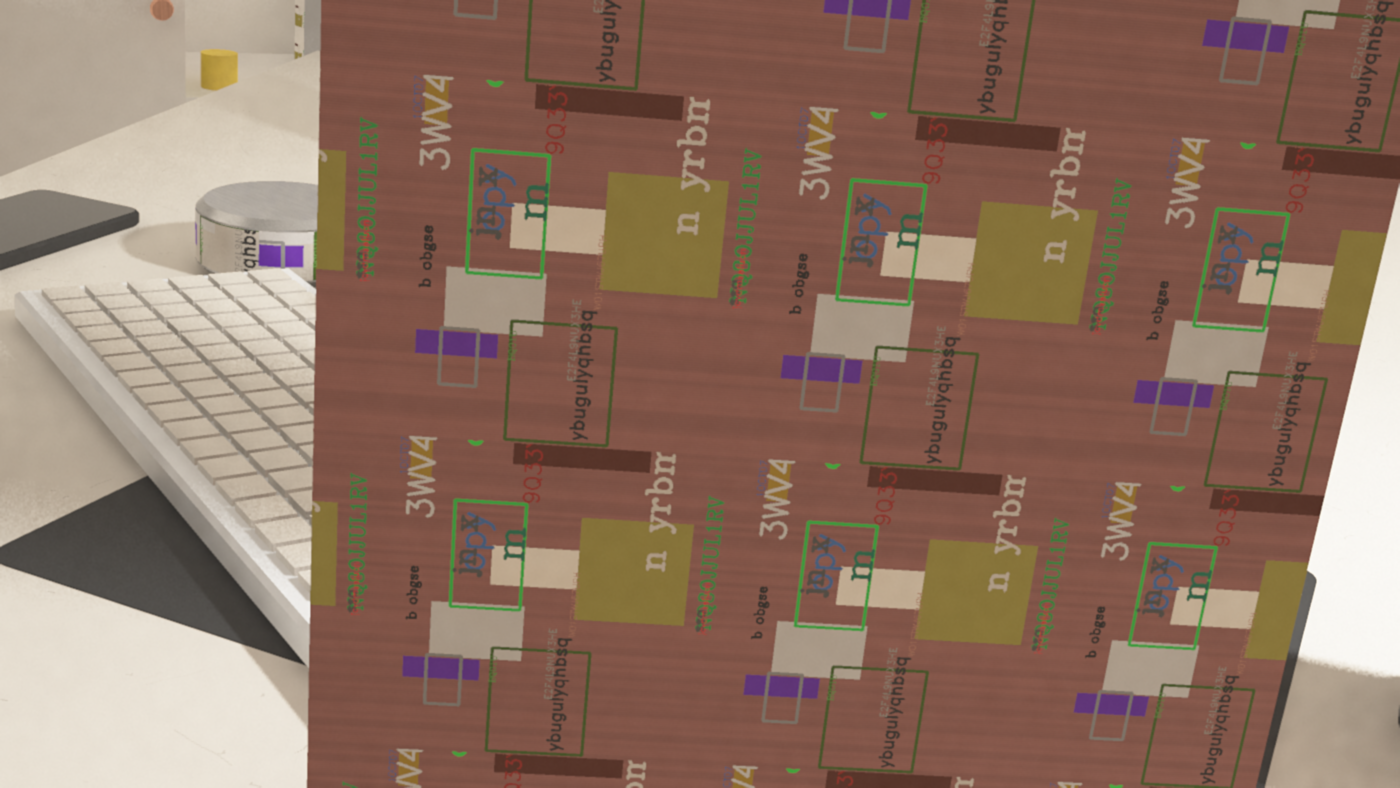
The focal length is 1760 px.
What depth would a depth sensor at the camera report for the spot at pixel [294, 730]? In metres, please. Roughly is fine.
0.50

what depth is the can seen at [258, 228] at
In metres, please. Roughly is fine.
0.86

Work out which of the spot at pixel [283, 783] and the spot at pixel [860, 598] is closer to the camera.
spot at pixel [860, 598]

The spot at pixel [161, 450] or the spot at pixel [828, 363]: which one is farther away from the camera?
spot at pixel [161, 450]

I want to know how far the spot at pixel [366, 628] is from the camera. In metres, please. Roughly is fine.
0.34

